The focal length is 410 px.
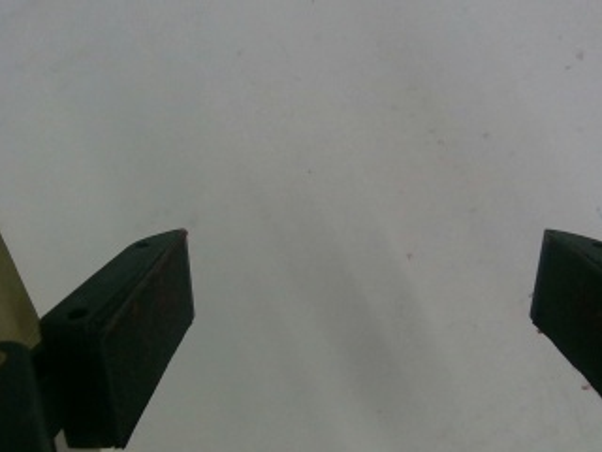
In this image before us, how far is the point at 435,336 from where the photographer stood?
177mm

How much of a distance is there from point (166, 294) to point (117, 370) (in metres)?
0.021

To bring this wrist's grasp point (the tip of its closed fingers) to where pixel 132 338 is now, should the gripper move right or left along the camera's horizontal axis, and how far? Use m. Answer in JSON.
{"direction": "left", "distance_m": 0.044}

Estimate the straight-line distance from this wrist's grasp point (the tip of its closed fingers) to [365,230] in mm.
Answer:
72

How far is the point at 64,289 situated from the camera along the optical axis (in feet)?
0.635

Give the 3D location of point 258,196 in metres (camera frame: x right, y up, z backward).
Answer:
(-0.019, 0.013, -0.187)

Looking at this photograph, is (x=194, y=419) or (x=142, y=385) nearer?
(x=142, y=385)

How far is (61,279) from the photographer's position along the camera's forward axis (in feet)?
0.636

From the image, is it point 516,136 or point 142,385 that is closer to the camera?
point 142,385

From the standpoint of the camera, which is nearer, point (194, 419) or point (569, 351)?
point (569, 351)

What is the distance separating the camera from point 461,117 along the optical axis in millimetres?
181

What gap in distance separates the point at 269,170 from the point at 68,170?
3.74 inches

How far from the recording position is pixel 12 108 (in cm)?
20.1

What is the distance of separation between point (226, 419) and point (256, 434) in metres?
0.015

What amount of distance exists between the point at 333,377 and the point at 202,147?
0.119 m

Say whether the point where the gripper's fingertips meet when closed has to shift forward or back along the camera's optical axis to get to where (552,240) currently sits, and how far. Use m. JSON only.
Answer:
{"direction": "back", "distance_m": 0.023}

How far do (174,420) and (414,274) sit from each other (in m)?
0.126

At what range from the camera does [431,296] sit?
0.583 feet

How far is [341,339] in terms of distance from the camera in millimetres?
180

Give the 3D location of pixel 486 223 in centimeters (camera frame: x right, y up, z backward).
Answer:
(8.2, 0.1, -17.7)

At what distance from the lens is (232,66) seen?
192 millimetres

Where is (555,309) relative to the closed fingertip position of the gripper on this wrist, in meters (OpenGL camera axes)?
(0.042, -0.012, 0.023)

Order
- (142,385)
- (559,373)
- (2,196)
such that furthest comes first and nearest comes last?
(2,196), (559,373), (142,385)

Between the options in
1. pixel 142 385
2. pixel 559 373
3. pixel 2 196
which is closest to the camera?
pixel 142 385

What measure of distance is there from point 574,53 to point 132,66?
0.204 metres

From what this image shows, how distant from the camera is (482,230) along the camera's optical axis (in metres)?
0.177

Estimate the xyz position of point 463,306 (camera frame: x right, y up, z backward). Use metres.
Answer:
(0.072, -0.035, -0.176)
